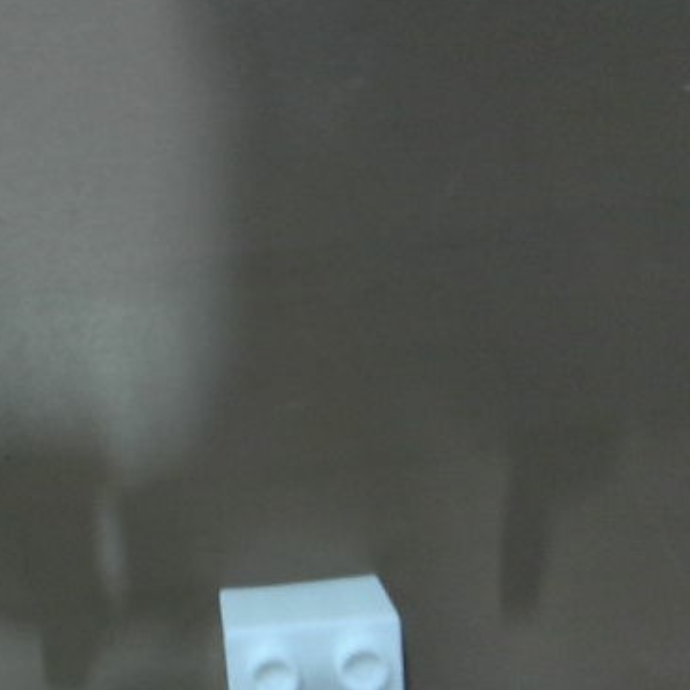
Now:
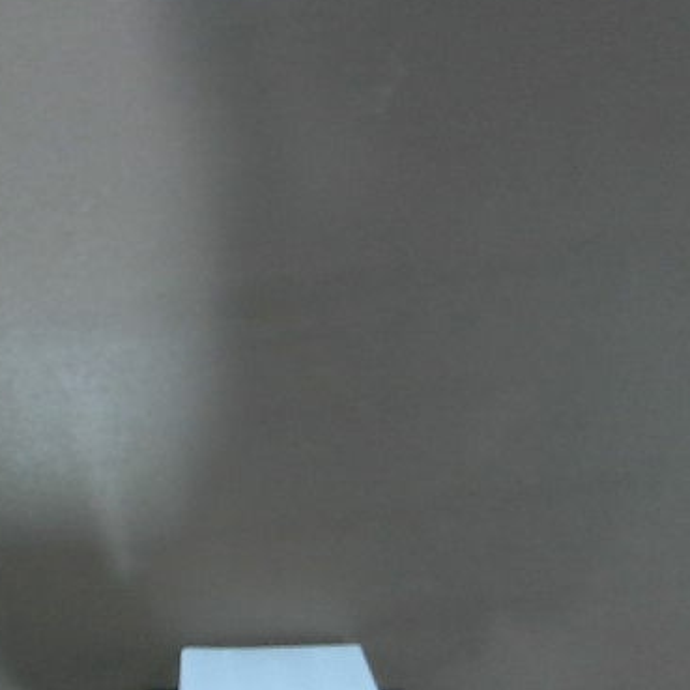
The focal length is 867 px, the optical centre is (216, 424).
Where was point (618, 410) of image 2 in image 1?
[567, 368]
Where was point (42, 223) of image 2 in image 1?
[51, 201]
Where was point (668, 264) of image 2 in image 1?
[611, 236]
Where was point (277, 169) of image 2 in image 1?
[262, 152]
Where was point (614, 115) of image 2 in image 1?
[562, 102]
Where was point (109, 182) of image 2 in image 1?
[111, 164]
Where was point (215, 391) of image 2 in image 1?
[208, 352]
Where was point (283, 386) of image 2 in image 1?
[268, 347]
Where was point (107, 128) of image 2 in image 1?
[109, 115]
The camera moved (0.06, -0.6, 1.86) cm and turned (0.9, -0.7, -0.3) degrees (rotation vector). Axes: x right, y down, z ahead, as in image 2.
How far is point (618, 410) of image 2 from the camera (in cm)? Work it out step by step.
Same point in image 1: (567, 368)
Lens distortion: small
With the camera's turn undone = (567, 368) rotated by (-0.9, 0.7, 0.3) degrees = (579, 383)
Disparity in x = 579 - 618 = -39 px
Pixels from centre = 579 - 216 = 363 px
Depth = (focal length * move right - pixels from centre * move ahead) / disparity = (867 * 0.06 - 363 * 1.86) / (-39) = (52.02 - 675.18) / (-39) = -623.16 / (-39) = 16.0 cm
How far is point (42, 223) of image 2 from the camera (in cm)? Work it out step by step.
Same point in image 1: (51, 201)
Lens distortion: small
With the camera's turn undone = (51, 201) rotated by (-0.9, 0.7, 0.3) degrees = (64, 215)
Disparity in x = 64 - 42 = 22 px
Pixels from centre = 64 - 216 = -152 px
Depth = (focal length * move right - pixels from centre * move ahead) / disparity = (867 * 0.06 - (-152) * 1.86) / 22 = (52.02 - (-282.72)) / 22 = 334.74 / 22 = 15.2 cm
